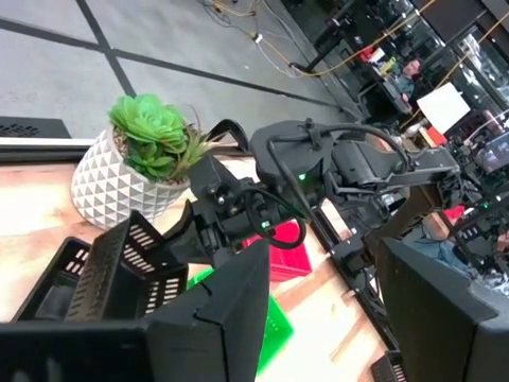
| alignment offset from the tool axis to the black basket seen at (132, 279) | left: 201 mm, then down: 178 mm |
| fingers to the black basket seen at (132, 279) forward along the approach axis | 251 mm |
